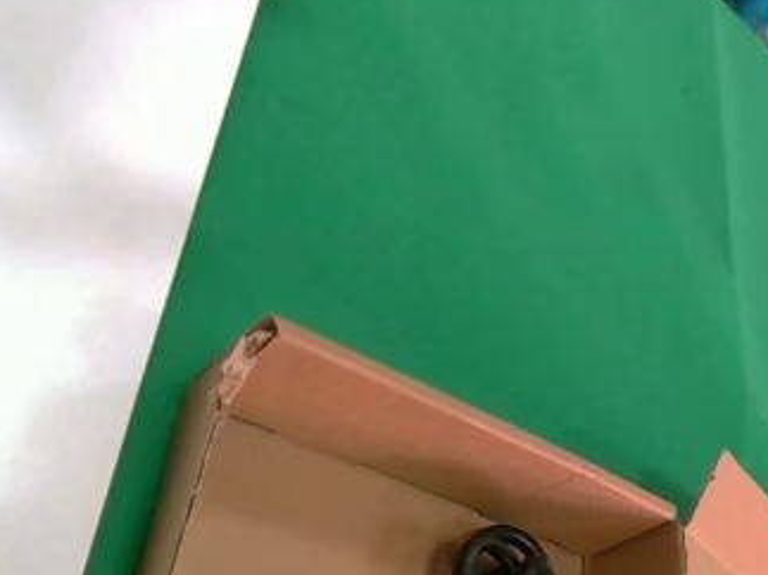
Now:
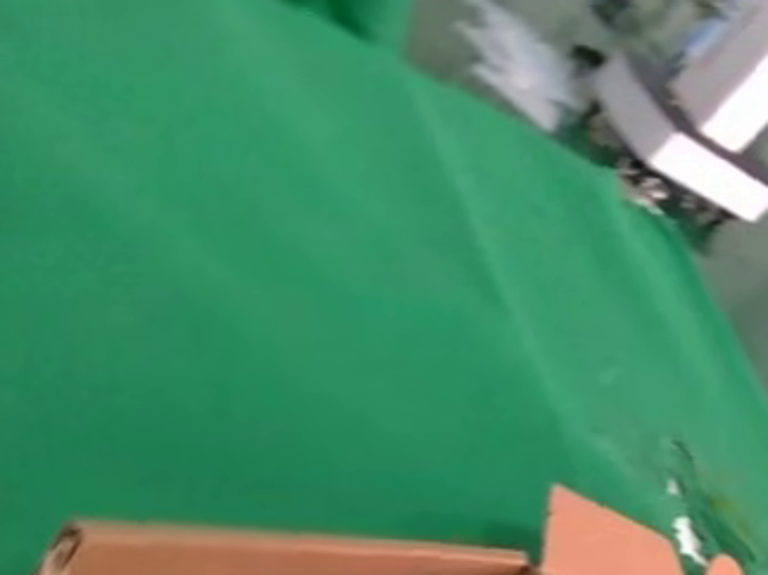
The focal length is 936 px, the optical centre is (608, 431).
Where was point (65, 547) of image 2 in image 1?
[258, 338]
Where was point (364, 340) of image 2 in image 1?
[587, 246]
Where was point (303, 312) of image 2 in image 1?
[540, 198]
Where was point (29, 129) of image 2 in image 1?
out of view
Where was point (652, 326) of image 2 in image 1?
out of view
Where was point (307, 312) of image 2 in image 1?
[544, 200]
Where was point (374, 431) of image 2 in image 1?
[567, 336]
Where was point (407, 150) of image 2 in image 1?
[688, 77]
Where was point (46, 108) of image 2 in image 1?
out of view
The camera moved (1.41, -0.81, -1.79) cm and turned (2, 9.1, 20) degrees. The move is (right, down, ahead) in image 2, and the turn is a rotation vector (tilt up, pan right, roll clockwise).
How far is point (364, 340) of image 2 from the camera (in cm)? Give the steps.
Same point in image 1: (587, 246)
Lens distortion: small
Corrected for the turn = (587, 246) rotated by (-2, -9.1, -20) degrees = (382, 320)
Parallax in y = 320 - 340 = -20 px
Pixels from centre = 320 - 431 = -111 px
Depth = (focal length * move down - pixels from centre * move ahead) / parallax = (936 * (-0.81) - (-111) * (-1.79)) / (-20) = (-758.16 - 198.69) / (-20) = -956.85 / (-20) = 47.8 cm
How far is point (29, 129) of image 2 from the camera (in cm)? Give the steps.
Same point in image 1: out of view, so can't triangulate
Depth by eye ≈ 40.8 cm
